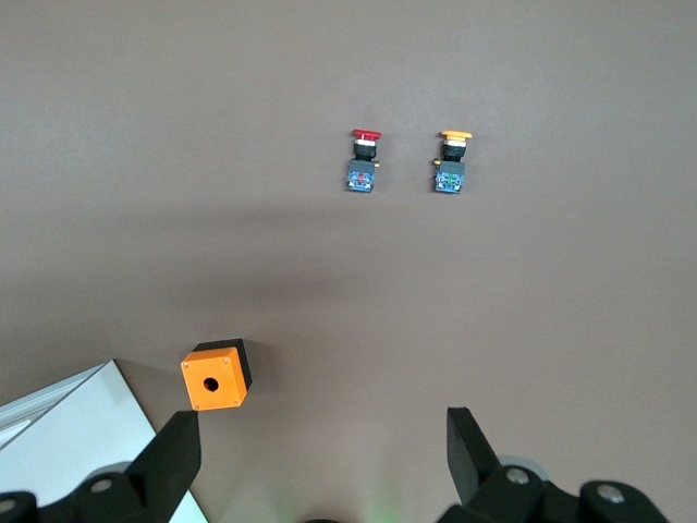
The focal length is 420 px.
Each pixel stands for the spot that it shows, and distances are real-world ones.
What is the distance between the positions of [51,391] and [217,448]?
0.27 m

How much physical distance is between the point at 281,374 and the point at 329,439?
0.13 meters

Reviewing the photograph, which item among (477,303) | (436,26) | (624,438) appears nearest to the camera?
(436,26)

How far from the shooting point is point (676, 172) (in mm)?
547

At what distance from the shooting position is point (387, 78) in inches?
21.23

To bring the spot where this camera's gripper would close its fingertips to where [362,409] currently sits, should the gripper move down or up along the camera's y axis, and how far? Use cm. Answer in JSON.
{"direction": "down", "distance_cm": 16.7}

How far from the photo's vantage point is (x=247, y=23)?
0.53 meters

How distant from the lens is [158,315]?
0.63m

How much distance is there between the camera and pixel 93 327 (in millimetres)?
644

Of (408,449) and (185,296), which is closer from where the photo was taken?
(185,296)

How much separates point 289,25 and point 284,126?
0.12 metres

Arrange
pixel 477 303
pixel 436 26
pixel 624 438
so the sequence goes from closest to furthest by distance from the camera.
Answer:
1. pixel 436 26
2. pixel 477 303
3. pixel 624 438

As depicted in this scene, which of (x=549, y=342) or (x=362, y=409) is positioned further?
(x=362, y=409)

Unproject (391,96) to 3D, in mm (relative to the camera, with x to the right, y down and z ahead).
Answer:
(52, -216, 544)

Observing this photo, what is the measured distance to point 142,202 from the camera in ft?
1.95

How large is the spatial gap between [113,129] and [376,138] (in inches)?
14.15

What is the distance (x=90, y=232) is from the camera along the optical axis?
1.996 ft

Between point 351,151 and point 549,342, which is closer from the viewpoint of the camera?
point 351,151

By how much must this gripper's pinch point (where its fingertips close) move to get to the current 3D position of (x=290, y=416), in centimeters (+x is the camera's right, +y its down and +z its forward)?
(-8.5, 18.3, 50.0)

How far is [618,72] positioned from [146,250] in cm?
67.5

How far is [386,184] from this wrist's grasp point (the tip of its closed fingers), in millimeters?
445

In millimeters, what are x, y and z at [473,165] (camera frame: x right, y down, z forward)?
(162, -130, 559)

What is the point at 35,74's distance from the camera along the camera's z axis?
1.836ft

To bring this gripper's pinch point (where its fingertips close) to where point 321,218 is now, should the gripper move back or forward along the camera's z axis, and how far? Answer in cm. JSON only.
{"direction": "forward", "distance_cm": 42.3}

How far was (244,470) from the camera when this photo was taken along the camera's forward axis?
693 mm

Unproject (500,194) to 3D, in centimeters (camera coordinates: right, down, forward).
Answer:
(20.1, -9.3, 56.6)

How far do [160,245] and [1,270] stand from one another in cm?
25.4
